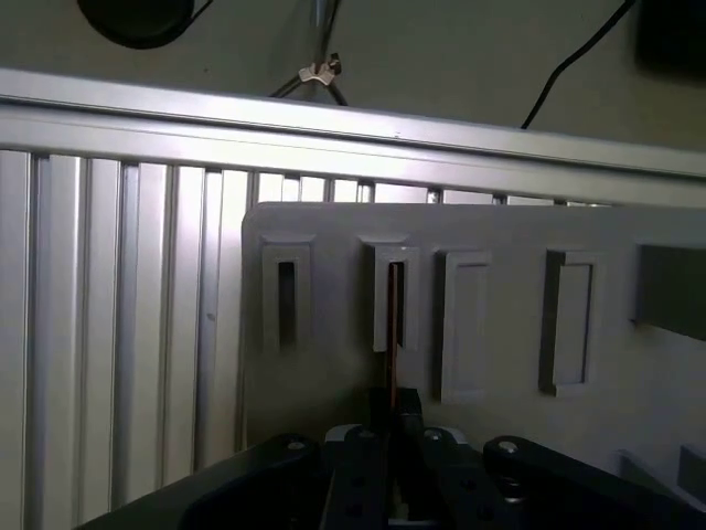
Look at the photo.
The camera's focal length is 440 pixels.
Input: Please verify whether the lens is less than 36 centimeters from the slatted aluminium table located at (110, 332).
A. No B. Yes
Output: B.
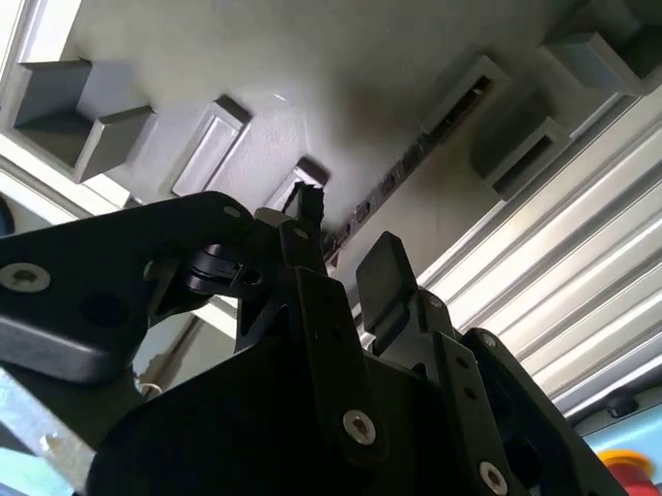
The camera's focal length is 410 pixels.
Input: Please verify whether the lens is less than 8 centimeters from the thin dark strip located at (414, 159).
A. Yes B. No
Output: B.
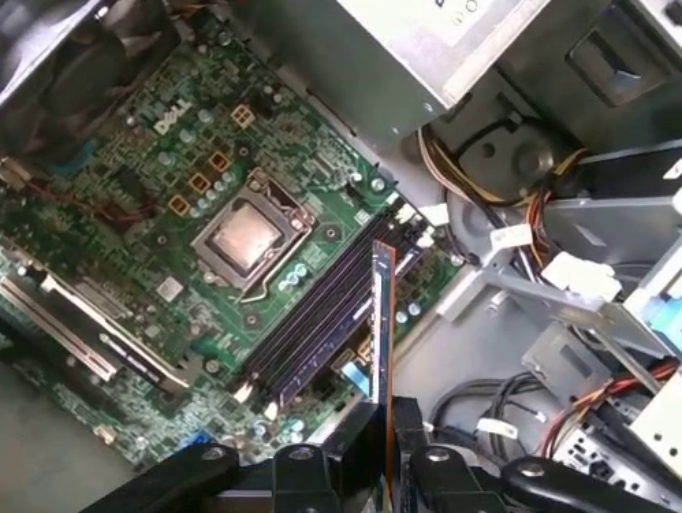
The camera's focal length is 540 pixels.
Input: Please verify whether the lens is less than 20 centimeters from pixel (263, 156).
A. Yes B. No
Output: B.
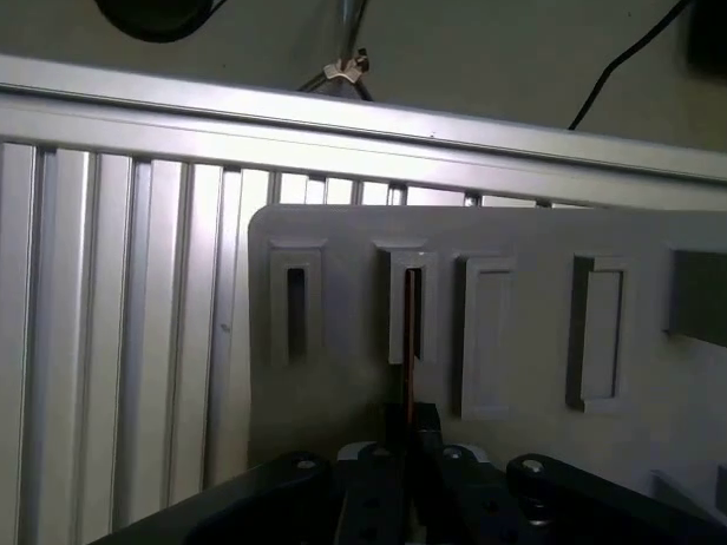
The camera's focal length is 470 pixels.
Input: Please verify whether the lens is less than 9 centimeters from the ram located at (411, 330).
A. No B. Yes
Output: A.
